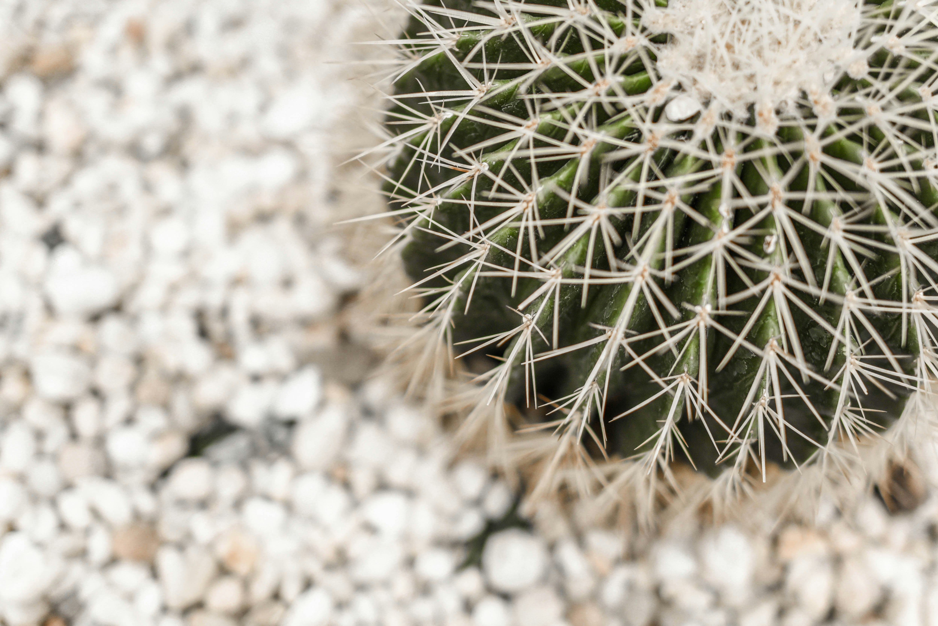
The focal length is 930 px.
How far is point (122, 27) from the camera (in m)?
0.240
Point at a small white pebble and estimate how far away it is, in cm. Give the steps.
Location: (513, 560)
Edge pixels: (485, 573), (545, 546)
Size in the image = √((545 - 485)² + (573 - 546)²) = 66 px
Actual size ≈ 1.4 cm
Distance from the camera = focal length × actual size / size in the image = 930 × 1.4 / 66 = 19.7 cm
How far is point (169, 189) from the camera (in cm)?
22.7
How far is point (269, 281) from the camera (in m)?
0.222
